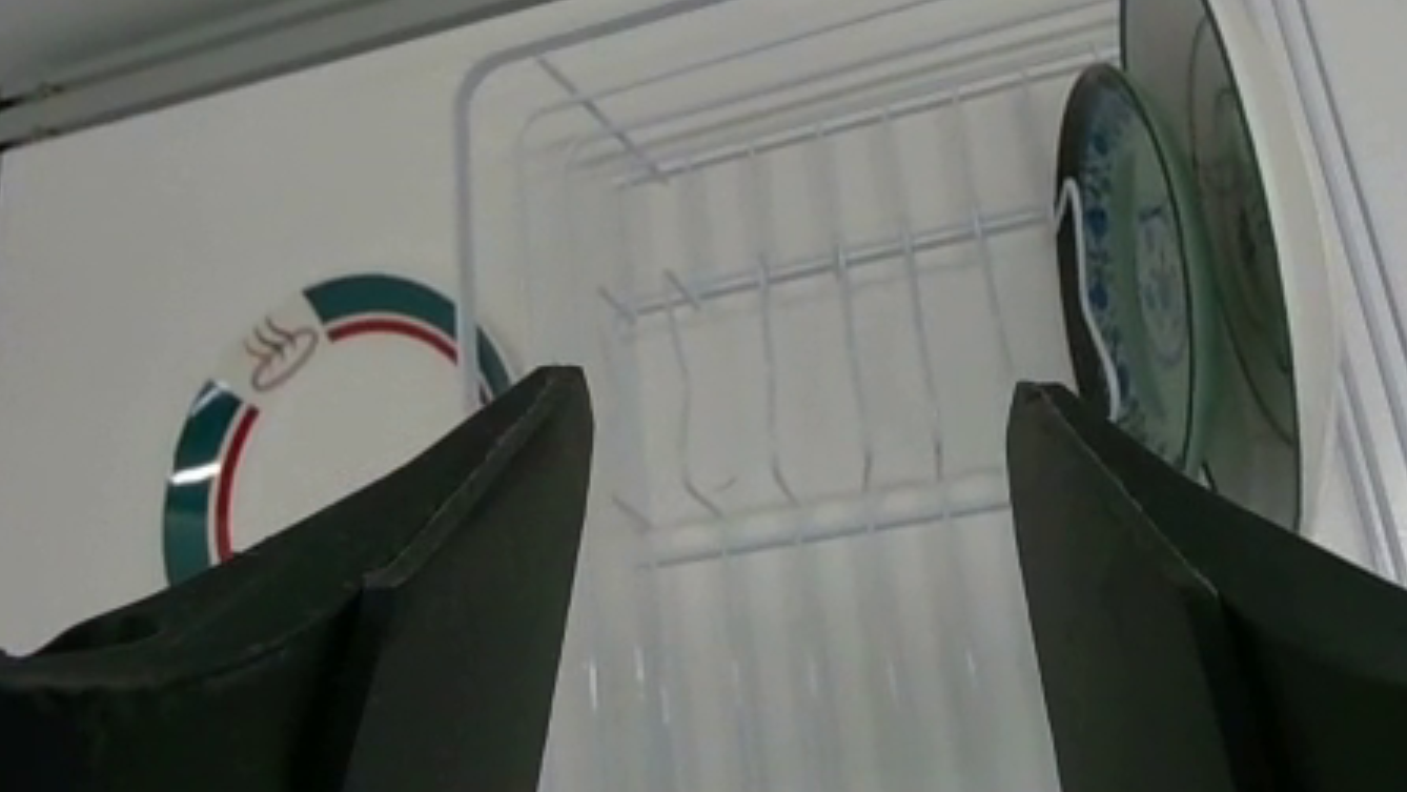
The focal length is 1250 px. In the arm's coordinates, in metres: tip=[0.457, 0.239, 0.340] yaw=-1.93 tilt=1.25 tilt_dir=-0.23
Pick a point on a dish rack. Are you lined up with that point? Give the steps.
Dish rack: pixel (758, 197)
Where the gripper would land if it went straight down: (1143, 608)
Error right in the image: about -0.152 m
Error up in the image: about 0.183 m
Image right, in the arm's axes = (cos(yaw), sin(yaw)) = (cos(-1.93), sin(-1.93)) = (-0.352, -0.936)
Image up, in the arm's axes = (-sin(yaw), cos(yaw)) = (0.936, -0.352)
Move = error right * image right + error up * image up = -0.152 * (-0.352, -0.936) + 0.183 * (0.936, -0.352) = (0.225, 0.078) m
Goal = tip + move = (0.457, 0.239) + (0.225, 0.078) = (0.682, 0.317) m
Length of the move = sqrt(0.225^2 + 0.078^2) = 0.238 m
Lined up (within 0.02 m)? 0.238 >= 0.02, so no
